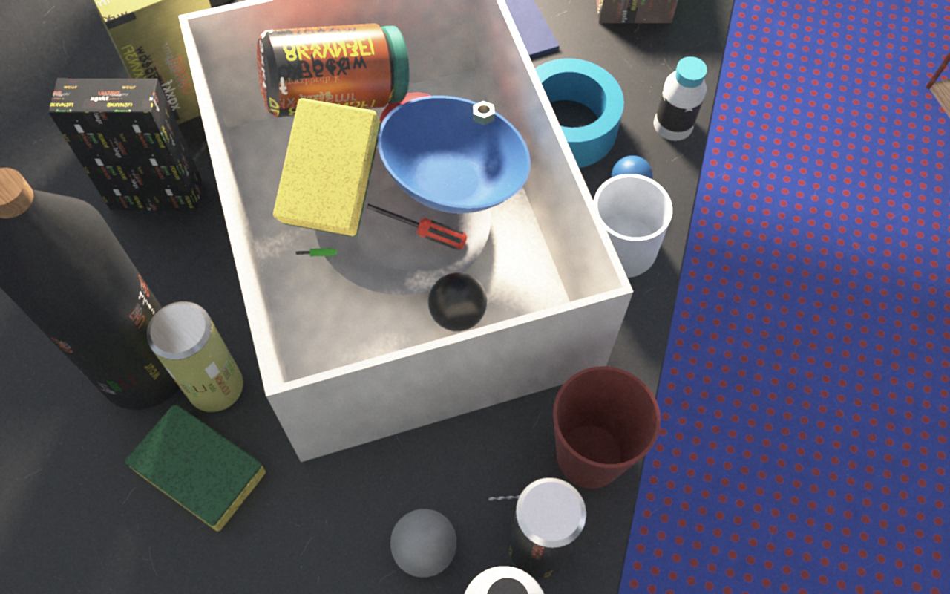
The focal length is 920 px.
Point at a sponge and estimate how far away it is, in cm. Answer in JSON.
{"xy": [327, 168], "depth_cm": 81.4}
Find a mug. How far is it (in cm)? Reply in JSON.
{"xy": [634, 217], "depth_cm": 97.0}
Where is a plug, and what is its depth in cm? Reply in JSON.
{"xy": [318, 252], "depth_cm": 91.4}
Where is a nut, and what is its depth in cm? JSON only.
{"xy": [483, 109], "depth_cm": 89.0}
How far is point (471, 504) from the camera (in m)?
0.835
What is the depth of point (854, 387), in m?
1.770
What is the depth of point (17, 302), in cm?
68.2
